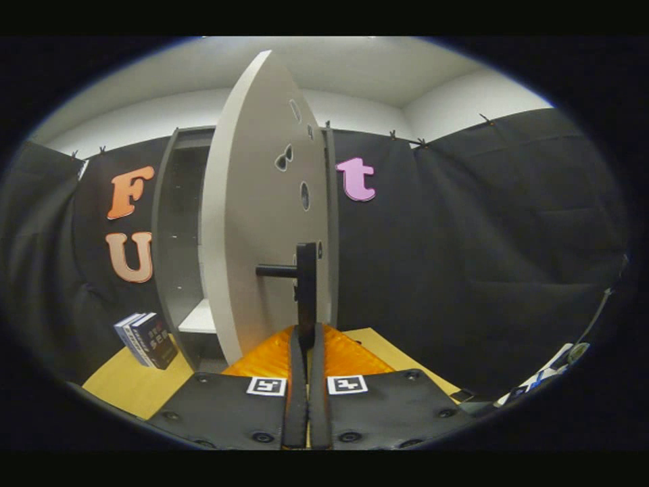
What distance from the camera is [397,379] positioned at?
62mm

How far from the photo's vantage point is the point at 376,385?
60mm

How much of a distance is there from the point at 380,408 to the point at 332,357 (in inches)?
1.78

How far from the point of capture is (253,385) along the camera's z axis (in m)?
0.060

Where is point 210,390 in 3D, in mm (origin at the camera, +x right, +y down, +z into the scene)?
(-38, 58, 52)

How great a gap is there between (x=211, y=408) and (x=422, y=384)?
72 mm

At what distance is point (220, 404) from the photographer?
46mm

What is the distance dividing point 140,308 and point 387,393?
1.044 meters

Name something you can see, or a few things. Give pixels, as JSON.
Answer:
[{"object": "grey cabinet", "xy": [178, 223]}]

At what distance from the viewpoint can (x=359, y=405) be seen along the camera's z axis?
0.165 feet

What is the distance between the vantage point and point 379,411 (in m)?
0.046

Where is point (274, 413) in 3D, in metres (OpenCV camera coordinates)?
(-0.014, 0.058, 0.046)

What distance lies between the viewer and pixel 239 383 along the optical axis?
0.059m

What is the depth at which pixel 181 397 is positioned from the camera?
44mm
